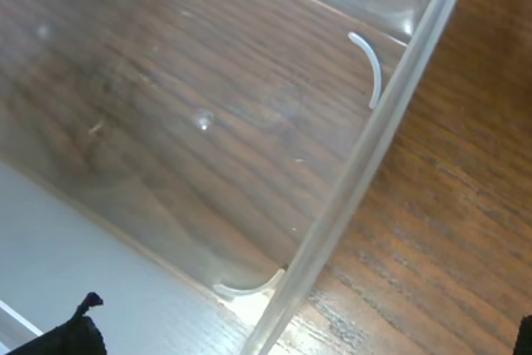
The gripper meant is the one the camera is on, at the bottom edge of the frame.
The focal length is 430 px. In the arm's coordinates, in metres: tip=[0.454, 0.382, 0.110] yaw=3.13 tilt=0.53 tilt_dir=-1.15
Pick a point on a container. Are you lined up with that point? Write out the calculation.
Container: at (139, 137)
Where the gripper would land: (363, 278)
Offset right in the image ≈ -0.123 m
Offset up in the image ≈ 0.072 m
Image right, in the arm's axes = (cos(yaw), sin(yaw)) = (cos(3.13), sin(3.13)) = (-1.000, 0.012)
Image up, in the arm's axes = (-sin(yaw), cos(yaw)) = (-0.012, -1.000)
Move = offset right · image right + offset up · image up = -0.123 · (-1.000, 0.012) + 0.072 · (-0.012, -1.000) = (0.122, -0.073) m
Goal = tip + move = (0.454, 0.382) + (0.122, -0.073) = (0.576, 0.309) m
Length of the move = √(0.122² + (-0.073)²) = 0.142 m
Lined up (within 0.02 m)? 0.142 ≥ 0.02, so no
